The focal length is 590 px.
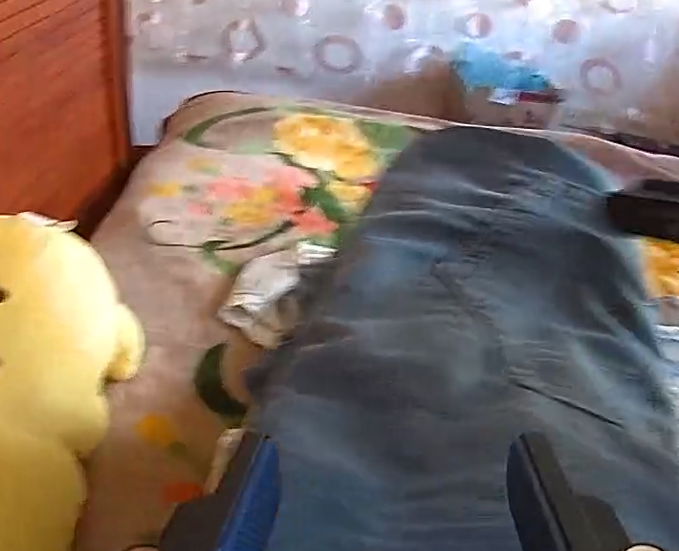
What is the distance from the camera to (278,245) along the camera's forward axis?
830 millimetres

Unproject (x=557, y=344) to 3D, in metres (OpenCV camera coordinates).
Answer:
(0.084, 0.026, 0.216)

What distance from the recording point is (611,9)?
1.719 m

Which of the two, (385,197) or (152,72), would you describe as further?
(152,72)

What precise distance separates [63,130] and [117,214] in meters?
0.164

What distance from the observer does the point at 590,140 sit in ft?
4.199

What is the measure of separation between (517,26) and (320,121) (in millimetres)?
1019

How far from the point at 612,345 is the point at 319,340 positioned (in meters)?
0.117

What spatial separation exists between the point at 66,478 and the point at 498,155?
40.5 cm

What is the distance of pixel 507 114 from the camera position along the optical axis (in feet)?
5.706

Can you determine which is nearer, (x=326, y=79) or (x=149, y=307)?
(x=149, y=307)

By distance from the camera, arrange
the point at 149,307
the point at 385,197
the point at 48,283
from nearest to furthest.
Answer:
the point at 385,197 < the point at 48,283 < the point at 149,307

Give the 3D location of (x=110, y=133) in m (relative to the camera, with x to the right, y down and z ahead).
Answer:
(-0.439, -0.271, 1.042)

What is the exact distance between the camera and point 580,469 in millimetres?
172

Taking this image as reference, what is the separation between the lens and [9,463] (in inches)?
14.98

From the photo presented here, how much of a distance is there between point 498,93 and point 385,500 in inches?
69.68

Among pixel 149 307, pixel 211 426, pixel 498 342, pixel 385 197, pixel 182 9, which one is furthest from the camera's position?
pixel 182 9

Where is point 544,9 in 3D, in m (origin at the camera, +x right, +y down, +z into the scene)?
(0.673, -0.912, 1.763)

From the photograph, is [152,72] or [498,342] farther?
[152,72]

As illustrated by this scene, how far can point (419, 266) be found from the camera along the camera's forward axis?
24.6cm

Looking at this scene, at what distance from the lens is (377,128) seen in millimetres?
1234

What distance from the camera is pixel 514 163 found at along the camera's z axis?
298 mm

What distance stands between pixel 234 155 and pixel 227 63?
3.244ft
